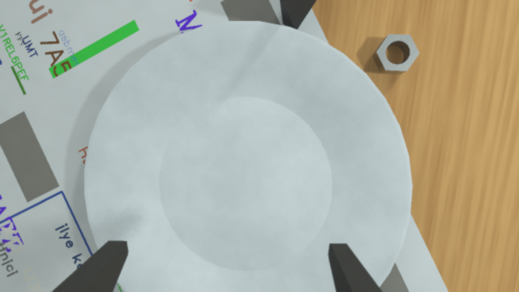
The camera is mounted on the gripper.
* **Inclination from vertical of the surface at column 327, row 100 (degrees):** 64 degrees
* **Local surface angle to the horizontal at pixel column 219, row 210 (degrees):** 0 degrees
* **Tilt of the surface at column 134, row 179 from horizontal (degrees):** 22 degrees
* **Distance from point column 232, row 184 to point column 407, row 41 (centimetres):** 16.8 centimeters
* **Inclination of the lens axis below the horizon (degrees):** 83 degrees
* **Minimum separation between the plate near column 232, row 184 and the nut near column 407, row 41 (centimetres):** 1.9 centimeters
